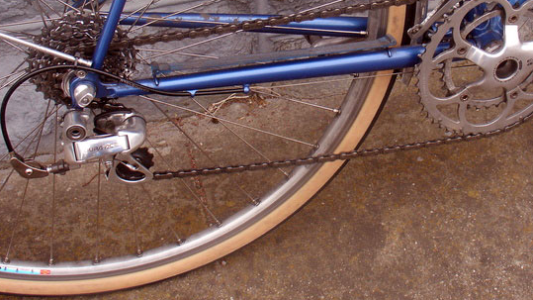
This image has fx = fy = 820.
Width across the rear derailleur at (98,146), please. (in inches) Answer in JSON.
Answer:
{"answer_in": 3}
